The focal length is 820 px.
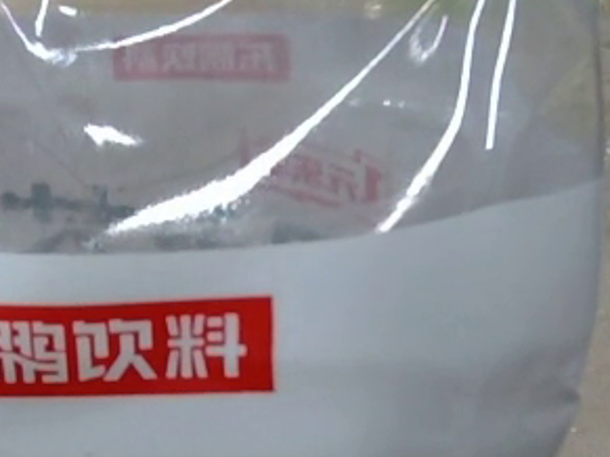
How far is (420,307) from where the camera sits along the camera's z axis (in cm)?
5.4

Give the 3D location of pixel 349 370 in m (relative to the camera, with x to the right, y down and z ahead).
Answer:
(0.003, 0.009, 0.054)

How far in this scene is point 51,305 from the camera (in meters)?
0.051

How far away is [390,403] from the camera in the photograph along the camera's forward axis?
5.5 cm

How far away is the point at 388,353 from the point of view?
5.4cm

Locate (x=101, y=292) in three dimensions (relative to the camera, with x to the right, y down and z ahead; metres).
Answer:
(-0.013, 0.004, 0.051)

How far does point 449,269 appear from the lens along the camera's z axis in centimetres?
5.5

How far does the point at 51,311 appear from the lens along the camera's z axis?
0.051 metres

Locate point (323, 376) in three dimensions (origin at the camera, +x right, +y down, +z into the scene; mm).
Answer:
(1, 10, 54)

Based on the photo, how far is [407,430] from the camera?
2.18 inches

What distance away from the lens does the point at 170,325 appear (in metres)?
0.052

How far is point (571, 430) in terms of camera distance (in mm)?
287
